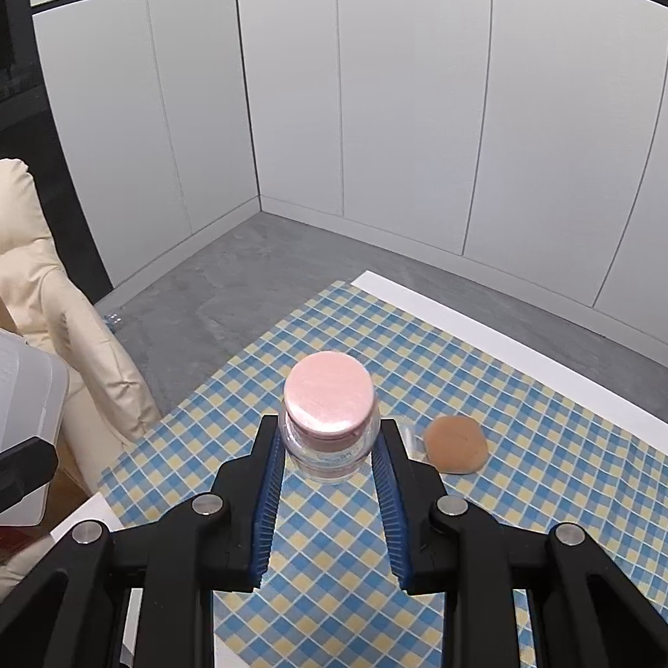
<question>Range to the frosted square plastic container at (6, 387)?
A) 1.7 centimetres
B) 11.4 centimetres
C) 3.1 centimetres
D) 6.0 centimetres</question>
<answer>B) 11.4 centimetres</answer>
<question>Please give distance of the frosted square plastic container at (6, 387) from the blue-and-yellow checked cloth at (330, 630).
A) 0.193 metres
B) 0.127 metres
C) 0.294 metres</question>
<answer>C) 0.294 metres</answer>
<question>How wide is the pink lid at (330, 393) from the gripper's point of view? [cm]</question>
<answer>2.1 centimetres</answer>
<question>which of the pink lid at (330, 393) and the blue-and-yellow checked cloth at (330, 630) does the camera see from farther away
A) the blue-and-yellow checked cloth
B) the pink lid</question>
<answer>A) the blue-and-yellow checked cloth</answer>
